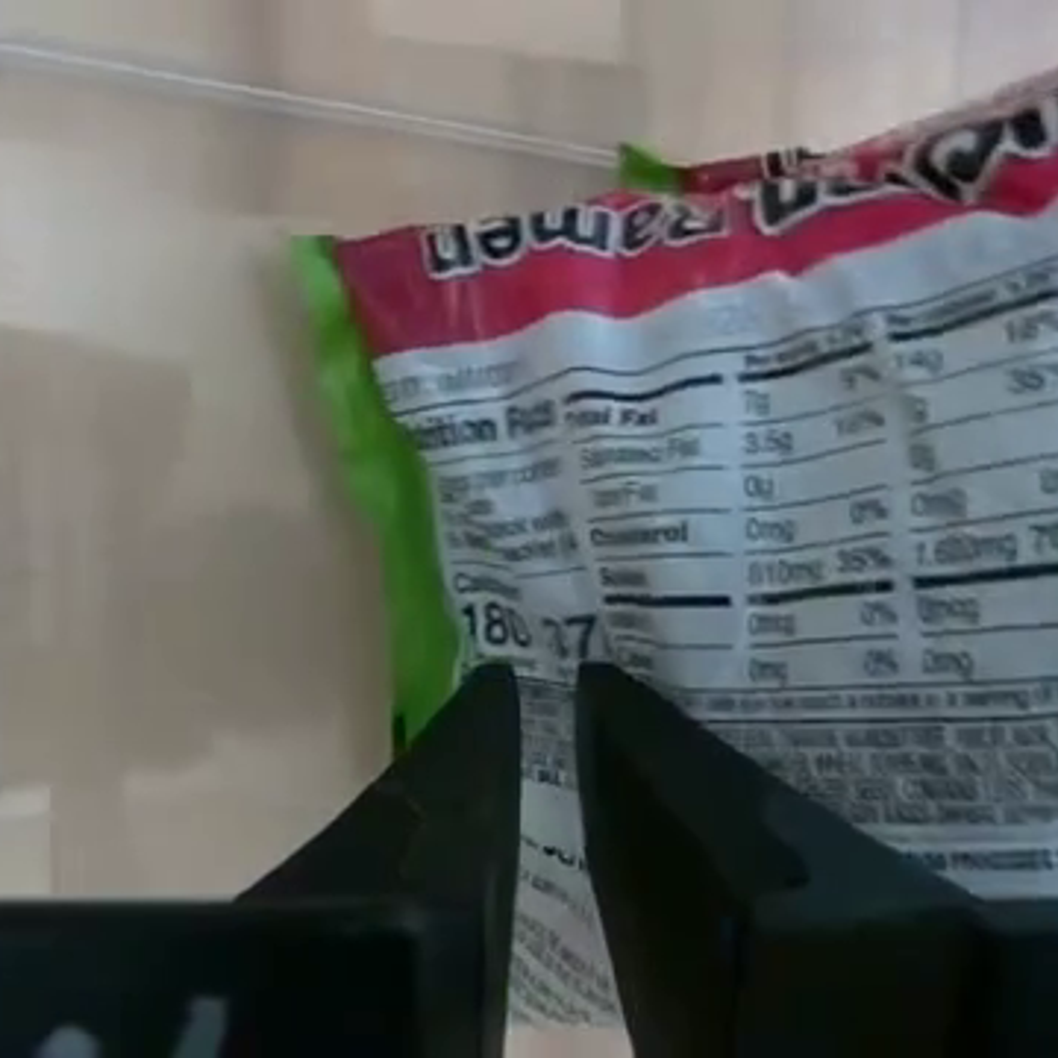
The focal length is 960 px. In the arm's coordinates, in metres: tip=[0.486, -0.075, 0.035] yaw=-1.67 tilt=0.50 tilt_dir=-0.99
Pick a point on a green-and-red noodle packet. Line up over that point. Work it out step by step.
Green-and-red noodle packet: pixel (853, 530)
Going straight down, the gripper lands at: (441, 649)
Gap right in the image ≈ 0.020 m
Gap up in the image ≈ 0.020 m
Image right, in the arm's axes = (cos(yaw), sin(yaw)) = (cos(-1.67), sin(-1.67)) = (-0.099, -0.995)
Image up, in the arm's axes = (-sin(yaw), cos(yaw)) = (0.995, -0.099)
Move = gap right · image right + gap up · image up = 0.020 · (-0.099, -0.995) + 0.020 · (0.995, -0.099) = (0.018, -0.022) m
Target = tip + move = (0.486, -0.075) + (0.018, -0.022) = (0.504, -0.097) m
Length of the move = √(0.018² + (-0.022)²) = 0.028 m
Already lined up (within 0.02 m)? 0.028 ≥ 0.02, so no
